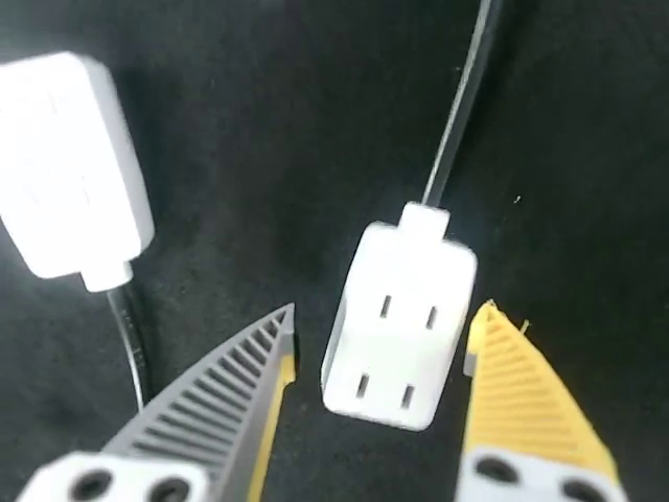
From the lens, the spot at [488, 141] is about 13.1 cm away.
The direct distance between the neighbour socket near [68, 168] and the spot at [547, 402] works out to 11.4 cm.
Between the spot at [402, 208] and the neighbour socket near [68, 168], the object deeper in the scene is the spot at [402, 208].
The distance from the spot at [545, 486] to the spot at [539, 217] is 8.3 cm.
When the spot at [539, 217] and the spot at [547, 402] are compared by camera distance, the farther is the spot at [539, 217].
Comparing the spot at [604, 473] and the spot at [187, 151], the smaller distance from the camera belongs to the spot at [604, 473].
